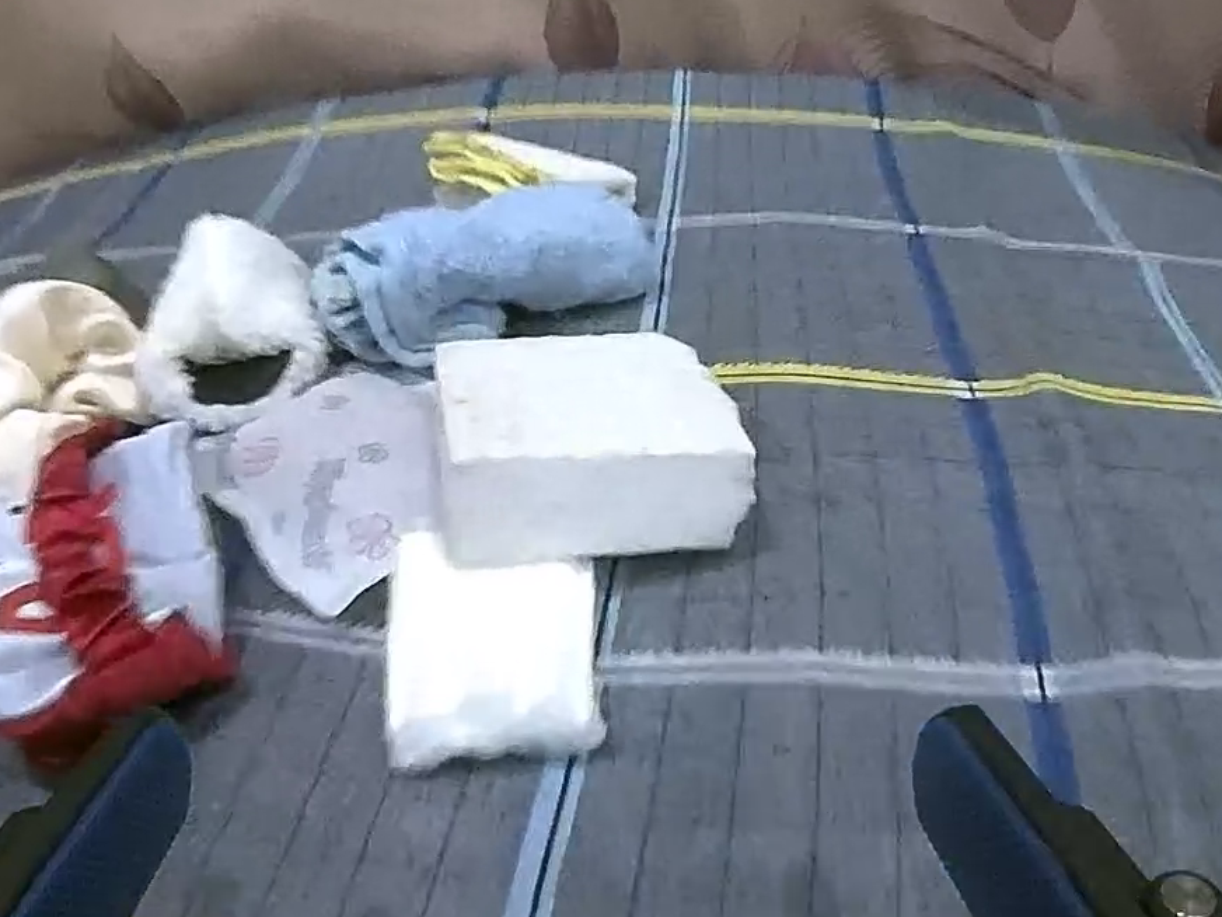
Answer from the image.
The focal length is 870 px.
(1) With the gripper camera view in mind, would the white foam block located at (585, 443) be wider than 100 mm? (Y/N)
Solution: N
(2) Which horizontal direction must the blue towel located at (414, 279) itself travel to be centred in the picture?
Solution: right
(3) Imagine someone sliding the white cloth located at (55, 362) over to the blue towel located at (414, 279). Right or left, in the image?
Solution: right
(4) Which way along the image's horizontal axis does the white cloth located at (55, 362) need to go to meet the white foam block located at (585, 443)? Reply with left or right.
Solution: right
